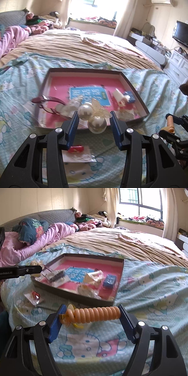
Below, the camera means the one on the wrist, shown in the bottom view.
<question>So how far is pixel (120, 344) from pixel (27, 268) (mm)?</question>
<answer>Looks like 232 millimeters.</answer>
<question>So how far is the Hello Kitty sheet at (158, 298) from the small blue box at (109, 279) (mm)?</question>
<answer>Looks like 148 millimeters.</answer>
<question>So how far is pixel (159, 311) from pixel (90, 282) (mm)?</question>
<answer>Looks like 204 millimeters.</answer>
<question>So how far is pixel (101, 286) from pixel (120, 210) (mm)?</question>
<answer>Looks like 3320 millimeters.</answer>
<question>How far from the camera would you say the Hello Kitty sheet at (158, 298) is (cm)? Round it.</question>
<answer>I'd say 19 centimeters.</answer>
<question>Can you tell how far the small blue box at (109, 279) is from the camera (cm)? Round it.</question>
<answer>About 25 centimeters from the camera.</answer>
